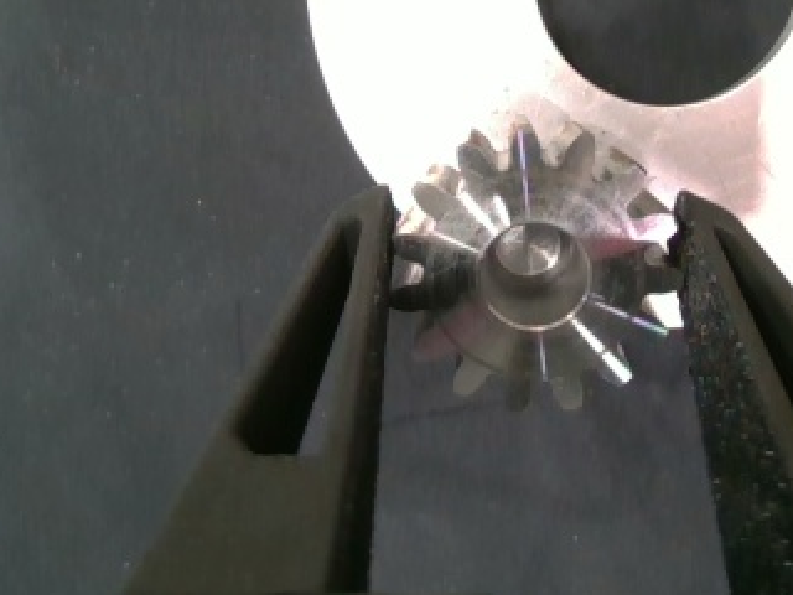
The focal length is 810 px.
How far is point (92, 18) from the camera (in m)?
0.164
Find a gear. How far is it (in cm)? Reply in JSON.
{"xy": [538, 278], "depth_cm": 11.2}
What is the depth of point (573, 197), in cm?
11.0
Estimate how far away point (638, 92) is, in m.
0.158
